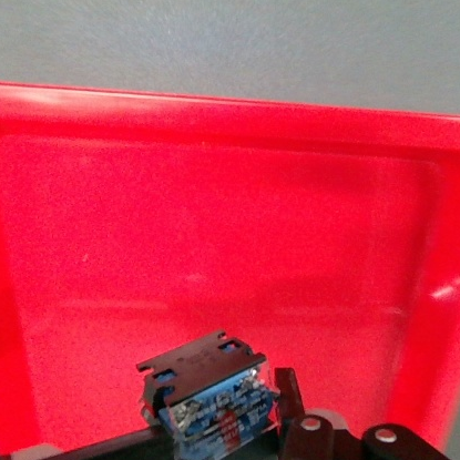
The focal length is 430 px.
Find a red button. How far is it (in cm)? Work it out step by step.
Pixel: (230, 428)
Edges: (226, 410), (233, 450)
Size in the image = sqrt((233 - 226)^2 + (450 - 410)^2) = 41 px
Real size ≈ 1.3 cm
Depth = focal length * real size / size in the image = 430 * 1.3 / 41 = 13.6 cm
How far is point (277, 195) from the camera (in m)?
0.209
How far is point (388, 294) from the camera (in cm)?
23.5
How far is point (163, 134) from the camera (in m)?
0.190
